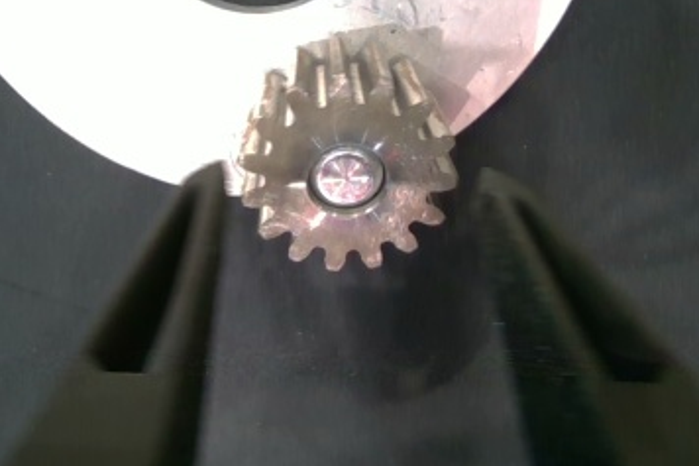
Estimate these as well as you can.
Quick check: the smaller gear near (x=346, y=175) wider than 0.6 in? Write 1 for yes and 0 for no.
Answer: 1
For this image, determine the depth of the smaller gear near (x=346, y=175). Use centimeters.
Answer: 11.1 cm.
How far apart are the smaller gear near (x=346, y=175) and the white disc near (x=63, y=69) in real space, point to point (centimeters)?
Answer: 7.2 cm.
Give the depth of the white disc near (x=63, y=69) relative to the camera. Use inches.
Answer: 5.5 in.
